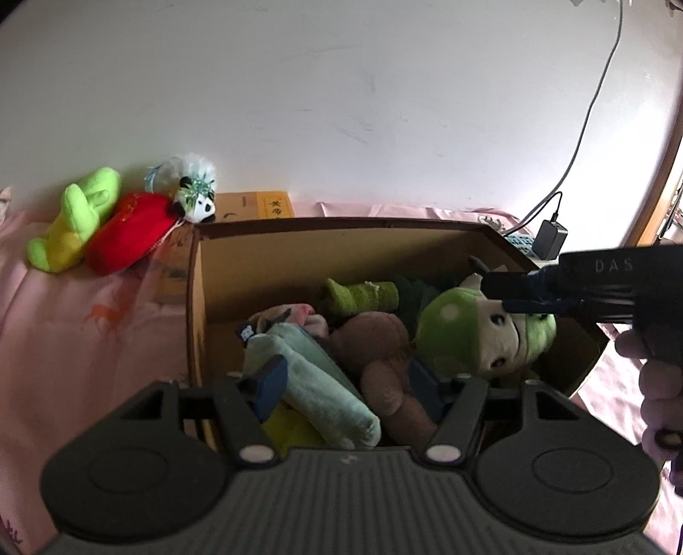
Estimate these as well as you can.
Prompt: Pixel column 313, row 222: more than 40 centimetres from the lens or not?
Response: no

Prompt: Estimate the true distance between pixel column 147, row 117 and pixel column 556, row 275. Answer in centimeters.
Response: 51.0

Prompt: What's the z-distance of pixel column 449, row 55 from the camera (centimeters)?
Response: 42.5

